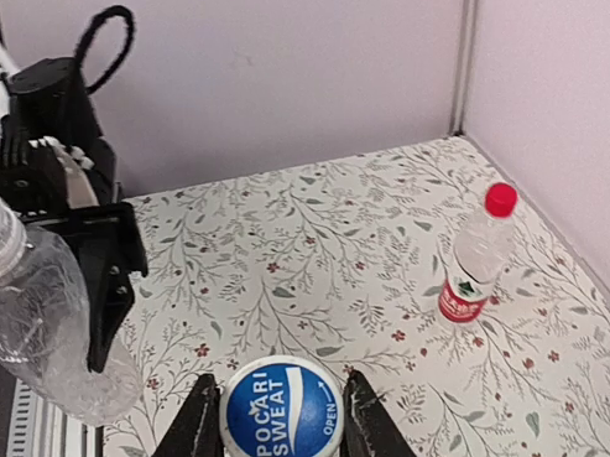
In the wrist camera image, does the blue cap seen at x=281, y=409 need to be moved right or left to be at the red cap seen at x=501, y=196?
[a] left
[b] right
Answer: b
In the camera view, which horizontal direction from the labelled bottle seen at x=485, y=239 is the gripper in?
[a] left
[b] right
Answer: a
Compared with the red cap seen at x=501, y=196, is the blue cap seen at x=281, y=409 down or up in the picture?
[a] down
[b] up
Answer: a
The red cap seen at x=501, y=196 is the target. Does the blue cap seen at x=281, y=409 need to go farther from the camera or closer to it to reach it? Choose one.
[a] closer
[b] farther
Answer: b
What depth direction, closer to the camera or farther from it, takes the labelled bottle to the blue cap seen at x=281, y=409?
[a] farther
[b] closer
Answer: b
